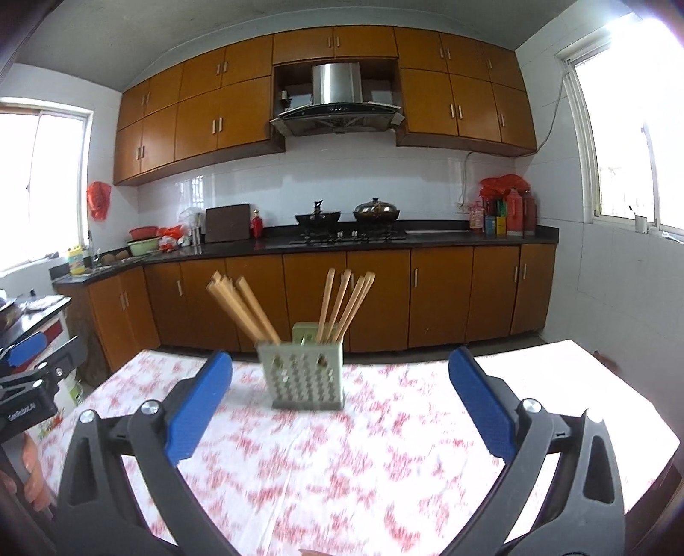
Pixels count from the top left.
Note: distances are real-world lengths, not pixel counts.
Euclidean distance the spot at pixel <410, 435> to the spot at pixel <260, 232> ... 1.87m.
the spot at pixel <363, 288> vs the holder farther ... The holder.
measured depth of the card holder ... Not in this picture.
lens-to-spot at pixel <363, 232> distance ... 1.71m.
